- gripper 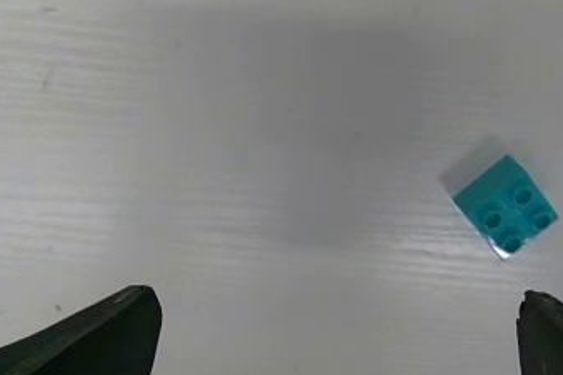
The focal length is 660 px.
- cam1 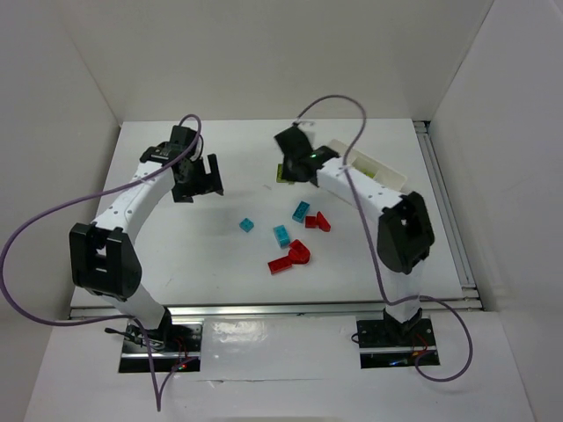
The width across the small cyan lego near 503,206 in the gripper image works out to 3.1 centimeters.
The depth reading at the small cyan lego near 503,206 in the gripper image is 27.6 centimeters.
